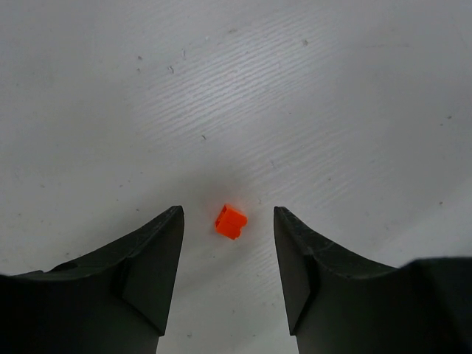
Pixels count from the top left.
**what is distance of the orange brick to the camera**
Around 0.172 meters.

**How wide is the orange brick, so I know how far to open the claw?**
Around 0.016 meters.

